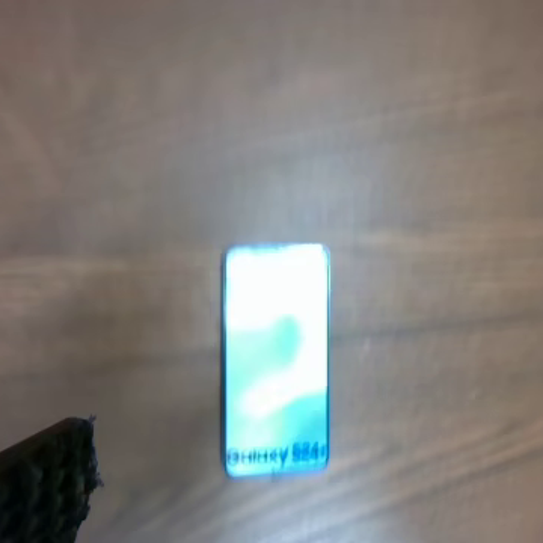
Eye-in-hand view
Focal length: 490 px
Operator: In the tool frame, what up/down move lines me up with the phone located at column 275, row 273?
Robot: down by 0.083 m
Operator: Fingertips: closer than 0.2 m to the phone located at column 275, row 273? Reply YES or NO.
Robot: NO
